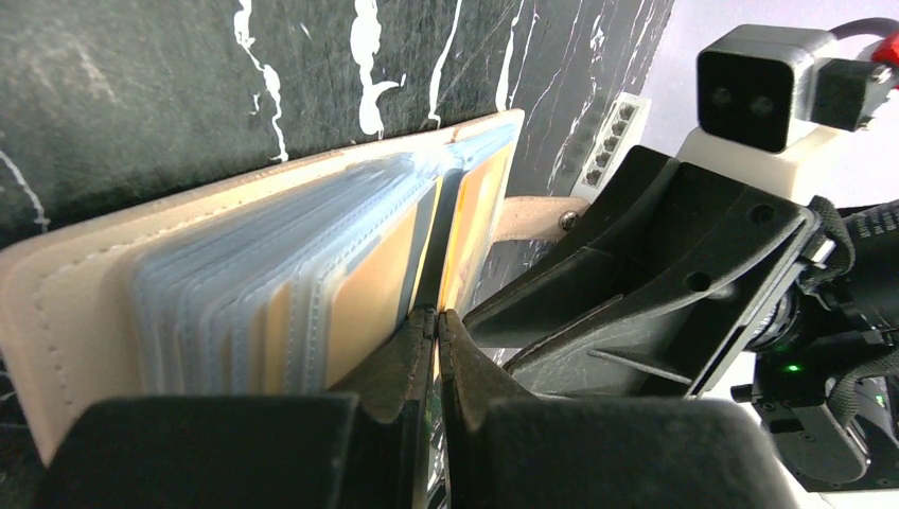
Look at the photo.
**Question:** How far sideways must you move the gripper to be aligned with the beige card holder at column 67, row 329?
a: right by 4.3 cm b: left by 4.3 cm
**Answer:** b

